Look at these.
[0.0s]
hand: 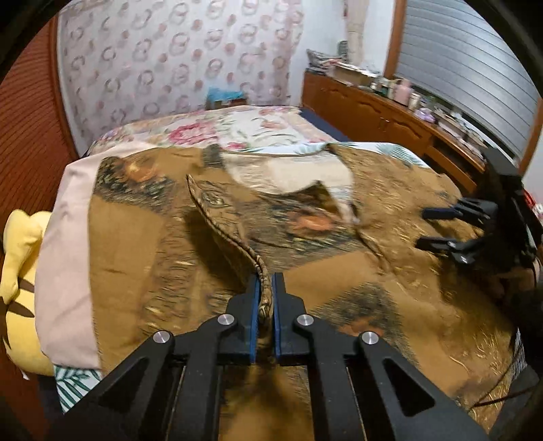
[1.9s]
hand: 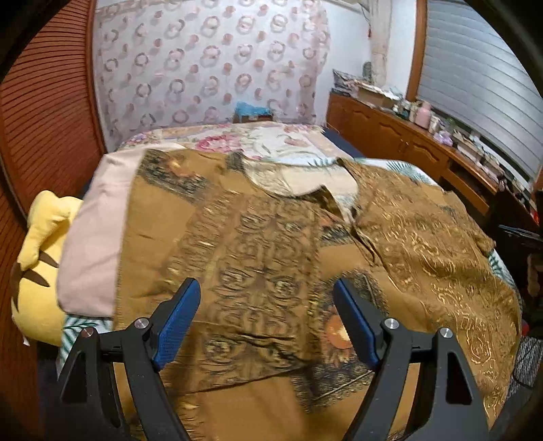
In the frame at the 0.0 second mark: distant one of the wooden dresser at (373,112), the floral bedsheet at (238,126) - The wooden dresser
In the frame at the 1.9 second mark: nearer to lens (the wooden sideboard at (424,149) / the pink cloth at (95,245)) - The pink cloth
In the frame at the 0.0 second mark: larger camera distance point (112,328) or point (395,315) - Point (395,315)
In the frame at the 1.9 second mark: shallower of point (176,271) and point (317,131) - Point (176,271)
